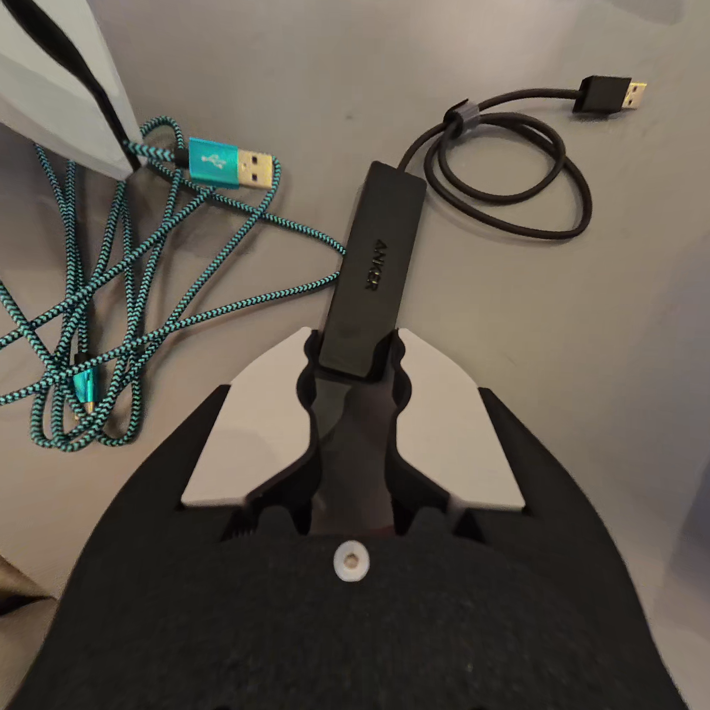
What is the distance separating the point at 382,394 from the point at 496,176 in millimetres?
140

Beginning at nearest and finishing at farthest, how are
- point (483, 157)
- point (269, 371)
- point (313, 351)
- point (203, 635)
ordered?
point (203, 635) → point (269, 371) → point (313, 351) → point (483, 157)

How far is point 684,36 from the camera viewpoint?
19.6cm

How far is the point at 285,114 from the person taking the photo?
0.552ft

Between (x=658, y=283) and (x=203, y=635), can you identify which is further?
(x=658, y=283)

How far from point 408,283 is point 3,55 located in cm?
14.6

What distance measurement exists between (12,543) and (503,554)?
0.187 m

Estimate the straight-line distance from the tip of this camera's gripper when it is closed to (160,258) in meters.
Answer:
0.104

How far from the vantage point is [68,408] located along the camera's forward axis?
133 millimetres

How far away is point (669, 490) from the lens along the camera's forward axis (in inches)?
5.56

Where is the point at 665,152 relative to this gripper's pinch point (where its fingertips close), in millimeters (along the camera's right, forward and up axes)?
(186, 34, 111)

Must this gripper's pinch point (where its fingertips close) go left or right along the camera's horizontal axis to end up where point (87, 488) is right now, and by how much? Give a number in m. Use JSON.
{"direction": "left", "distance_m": 0.115}

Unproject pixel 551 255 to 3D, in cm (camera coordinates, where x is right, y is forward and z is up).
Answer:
(10.7, 16.2, 5.4)

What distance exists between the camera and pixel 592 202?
0.169m

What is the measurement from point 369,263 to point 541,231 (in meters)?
0.095

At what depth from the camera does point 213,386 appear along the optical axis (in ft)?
0.457

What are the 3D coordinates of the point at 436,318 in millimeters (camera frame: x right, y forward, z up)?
(41, 152, 19)

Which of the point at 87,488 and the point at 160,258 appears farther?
the point at 160,258

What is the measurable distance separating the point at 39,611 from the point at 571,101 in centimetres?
46.3

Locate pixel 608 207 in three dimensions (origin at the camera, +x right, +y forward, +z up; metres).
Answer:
(0.144, 0.169, 0.084)

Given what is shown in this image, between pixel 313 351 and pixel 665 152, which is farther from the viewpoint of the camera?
pixel 665 152

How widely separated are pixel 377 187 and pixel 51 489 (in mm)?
199

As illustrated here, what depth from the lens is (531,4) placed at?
0.635 ft

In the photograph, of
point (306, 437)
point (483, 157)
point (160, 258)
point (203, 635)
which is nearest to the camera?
point (203, 635)

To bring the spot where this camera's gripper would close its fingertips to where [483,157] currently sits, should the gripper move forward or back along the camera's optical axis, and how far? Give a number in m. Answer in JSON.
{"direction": "forward", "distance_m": 0.027}

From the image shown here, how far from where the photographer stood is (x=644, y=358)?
153mm

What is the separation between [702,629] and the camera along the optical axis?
0.131 metres
